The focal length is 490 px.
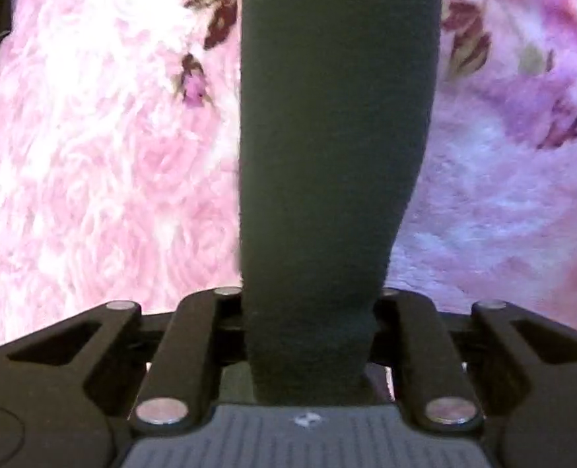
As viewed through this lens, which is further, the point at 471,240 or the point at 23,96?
the point at 23,96

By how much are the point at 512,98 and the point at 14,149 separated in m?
0.550

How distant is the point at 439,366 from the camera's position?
2.94 inches

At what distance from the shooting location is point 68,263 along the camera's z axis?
470 mm

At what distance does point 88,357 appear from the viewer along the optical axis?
7.5 centimetres

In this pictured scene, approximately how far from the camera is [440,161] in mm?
300

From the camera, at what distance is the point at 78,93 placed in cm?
47.3

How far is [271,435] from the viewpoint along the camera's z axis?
62mm

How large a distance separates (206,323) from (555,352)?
0.214 feet

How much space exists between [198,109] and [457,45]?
0.211 meters

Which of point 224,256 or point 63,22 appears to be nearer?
point 224,256

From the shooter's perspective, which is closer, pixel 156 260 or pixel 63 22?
pixel 156 260

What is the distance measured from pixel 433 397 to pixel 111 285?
1.354 feet

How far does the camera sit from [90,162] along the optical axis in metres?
0.456

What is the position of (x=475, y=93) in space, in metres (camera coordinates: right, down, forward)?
(0.121, -0.089, 0.289)

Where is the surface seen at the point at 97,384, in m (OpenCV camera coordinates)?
(-0.031, 0.025, 0.072)

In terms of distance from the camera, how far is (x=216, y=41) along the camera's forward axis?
383 mm

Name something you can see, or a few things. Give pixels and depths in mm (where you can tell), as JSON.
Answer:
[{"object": "dark green-black garment", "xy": [335, 61]}, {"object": "pink floral blanket", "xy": [65, 153], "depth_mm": 479}]
